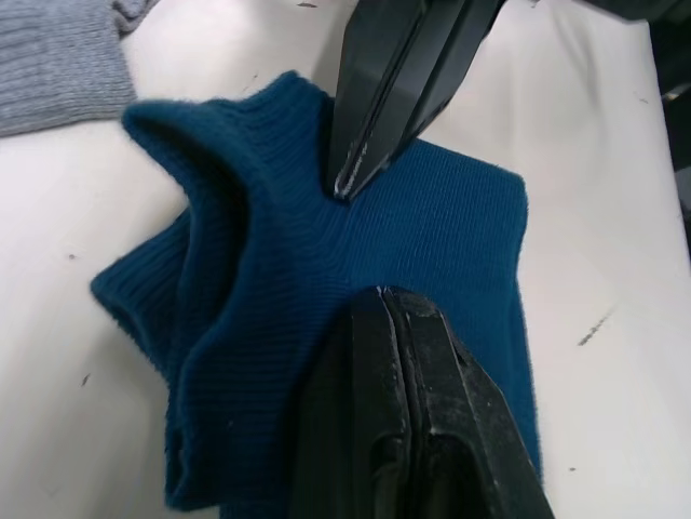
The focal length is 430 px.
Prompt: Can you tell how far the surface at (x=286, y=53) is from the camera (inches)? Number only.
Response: 6.0

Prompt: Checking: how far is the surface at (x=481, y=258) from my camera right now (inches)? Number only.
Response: 4.4

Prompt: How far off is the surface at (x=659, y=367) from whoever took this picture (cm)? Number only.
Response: 13.8

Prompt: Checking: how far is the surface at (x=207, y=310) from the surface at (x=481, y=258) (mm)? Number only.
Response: 72

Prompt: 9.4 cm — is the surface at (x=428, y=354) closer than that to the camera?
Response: yes

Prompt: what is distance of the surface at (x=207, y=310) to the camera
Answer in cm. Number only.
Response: 7.2

